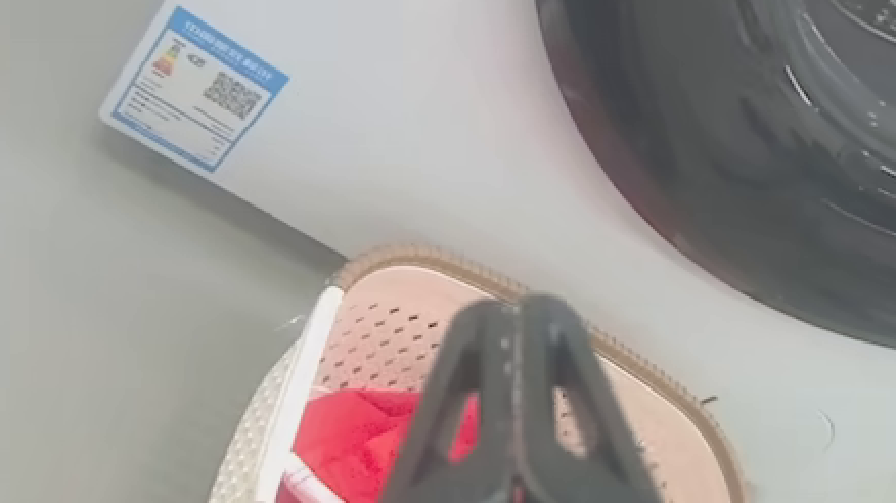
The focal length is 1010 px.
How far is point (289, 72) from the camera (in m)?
0.55
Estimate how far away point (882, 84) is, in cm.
50.7
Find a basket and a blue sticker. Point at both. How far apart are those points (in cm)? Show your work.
Basket: pixel (393, 297), depth: about 56.5 cm
Blue sticker: pixel (201, 88), depth: about 57.2 cm
Offset in the image plane: about 16.3 cm
Depth offset = 57.2 - 56.5 = 0.7 cm
Distance = sqrt(offset in the image plane^2 + depth offset^2) = sqrt(16.3^2 + 0.7^2) = 16.3 cm
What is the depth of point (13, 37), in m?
0.63
